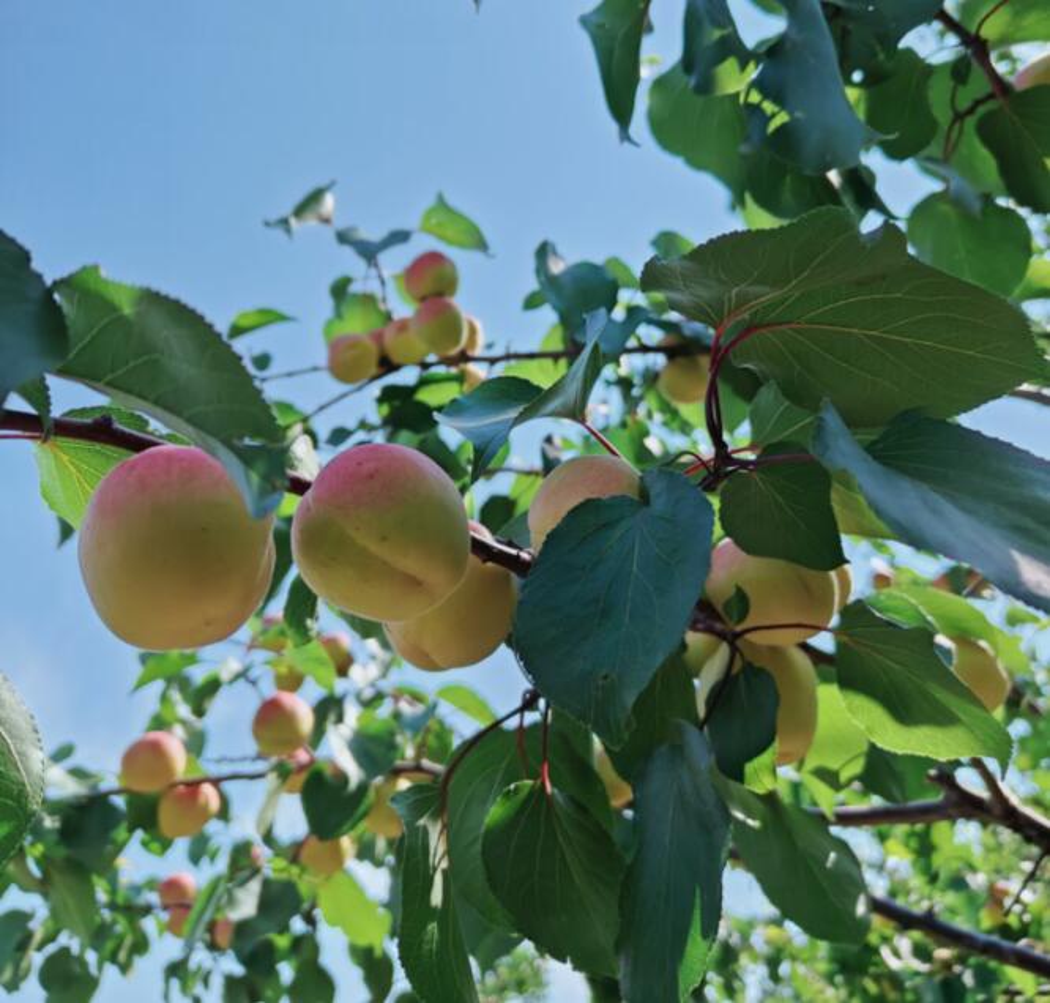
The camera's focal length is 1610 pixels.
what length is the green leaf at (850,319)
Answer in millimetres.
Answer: 93 mm
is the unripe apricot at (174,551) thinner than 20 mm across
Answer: nope
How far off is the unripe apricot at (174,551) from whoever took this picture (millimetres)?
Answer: 339 mm
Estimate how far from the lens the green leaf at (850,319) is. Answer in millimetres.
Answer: 375 mm
